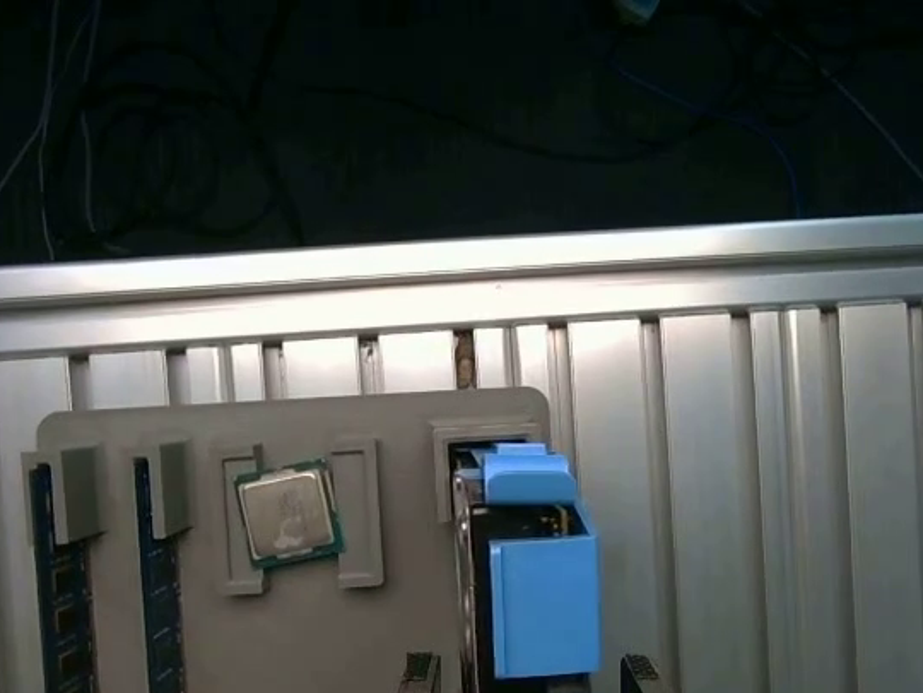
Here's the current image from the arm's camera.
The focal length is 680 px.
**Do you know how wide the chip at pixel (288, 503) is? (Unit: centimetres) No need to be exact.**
4 centimetres.

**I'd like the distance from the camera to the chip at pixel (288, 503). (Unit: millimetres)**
262 millimetres.

